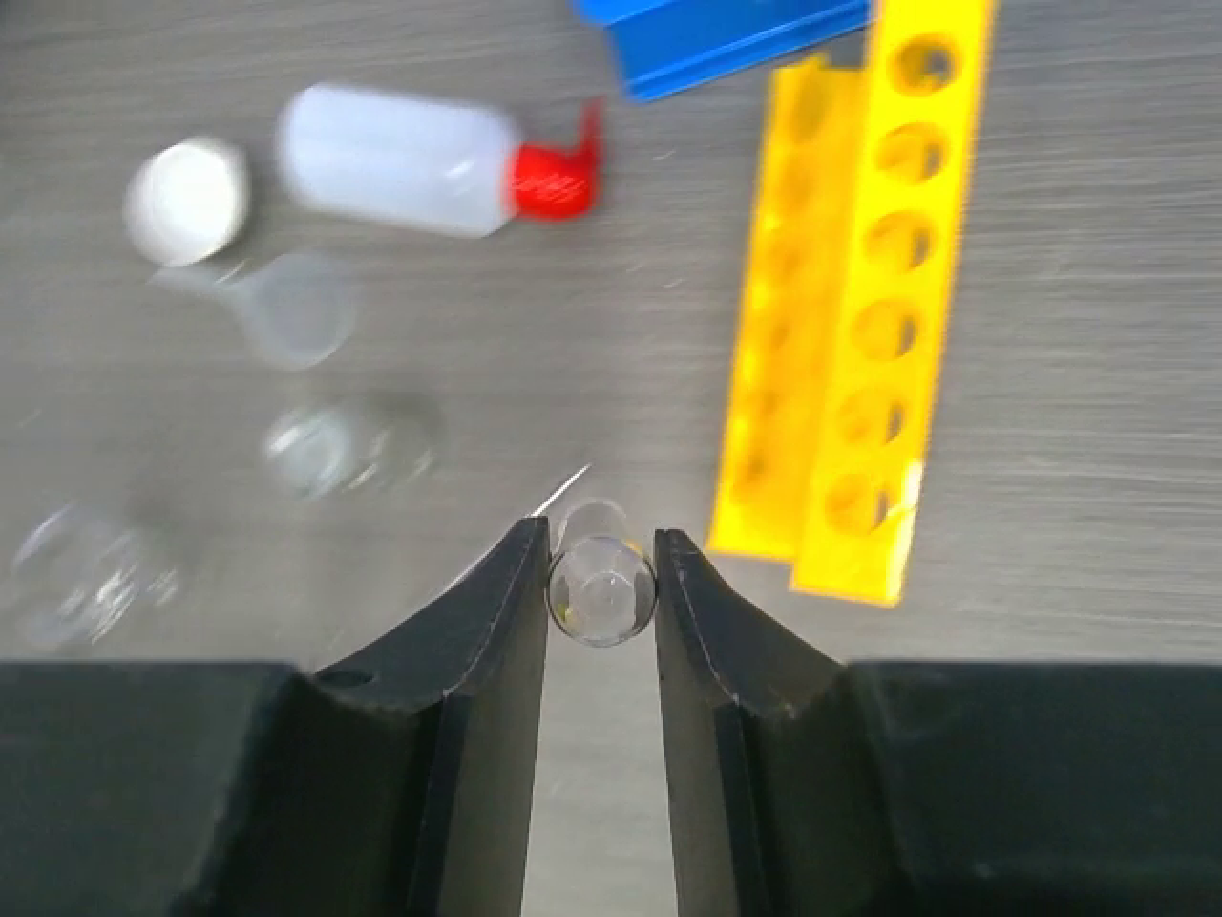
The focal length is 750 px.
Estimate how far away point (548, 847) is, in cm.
39.1
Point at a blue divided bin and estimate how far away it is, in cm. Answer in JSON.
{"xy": [673, 46], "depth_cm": 33.4}
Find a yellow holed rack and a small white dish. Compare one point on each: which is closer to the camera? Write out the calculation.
Yellow holed rack: at (867, 148), depth ≈ 26.9 cm
Small white dish: at (188, 195), depth ≈ 40.9 cm
Depths: 26.9 < 40.9
Answer: yellow holed rack
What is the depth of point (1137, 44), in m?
0.33
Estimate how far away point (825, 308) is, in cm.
34.0
